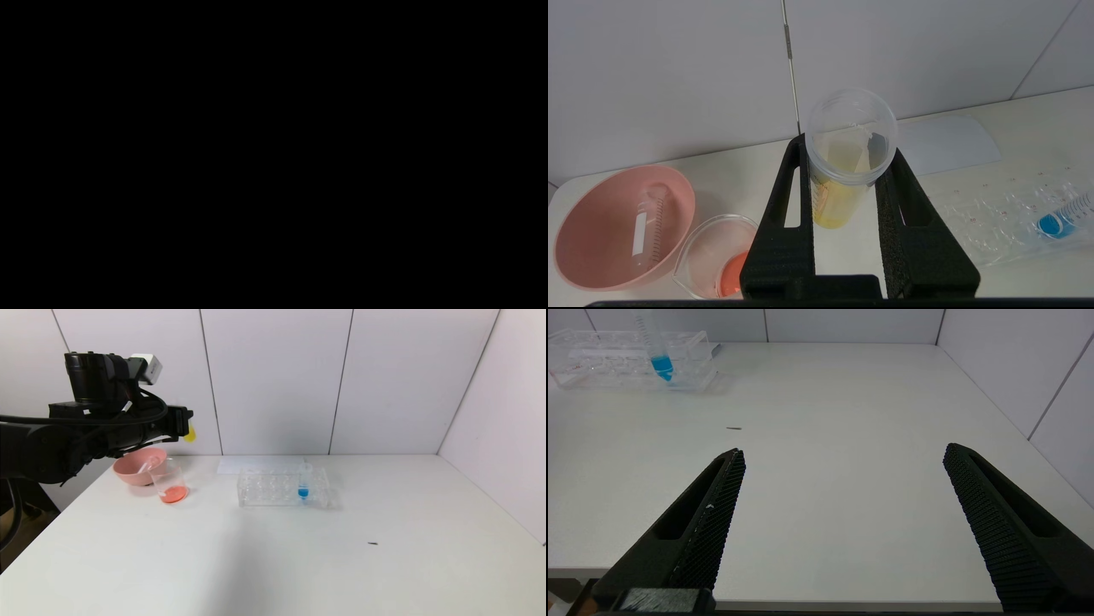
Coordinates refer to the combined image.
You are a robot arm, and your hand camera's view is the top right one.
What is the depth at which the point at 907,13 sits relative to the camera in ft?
1.115

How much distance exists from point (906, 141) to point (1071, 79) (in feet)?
1.136

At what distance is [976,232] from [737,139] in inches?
14.81

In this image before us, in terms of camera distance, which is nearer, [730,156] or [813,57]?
[813,57]

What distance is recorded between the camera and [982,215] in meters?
0.376

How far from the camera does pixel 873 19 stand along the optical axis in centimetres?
33.6

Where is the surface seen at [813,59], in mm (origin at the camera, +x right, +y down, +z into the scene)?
(-7, -122, 363)

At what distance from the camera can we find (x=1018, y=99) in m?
0.511

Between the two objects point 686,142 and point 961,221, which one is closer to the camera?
point 961,221

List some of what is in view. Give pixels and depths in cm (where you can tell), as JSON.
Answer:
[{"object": "yellow tube", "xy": [847, 167]}, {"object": "pink bowl", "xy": [599, 204], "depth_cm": 34.4}]

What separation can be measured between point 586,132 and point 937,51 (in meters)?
0.506

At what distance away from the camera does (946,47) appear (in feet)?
1.285

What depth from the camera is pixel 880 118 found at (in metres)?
0.106

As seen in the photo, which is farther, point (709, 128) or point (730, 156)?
point (730, 156)

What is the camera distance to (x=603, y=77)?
1.052 ft

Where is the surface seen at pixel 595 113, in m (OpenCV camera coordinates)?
(-0.290, -0.050, 0.354)

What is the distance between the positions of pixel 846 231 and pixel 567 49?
0.382 m

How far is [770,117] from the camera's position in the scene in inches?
16.84
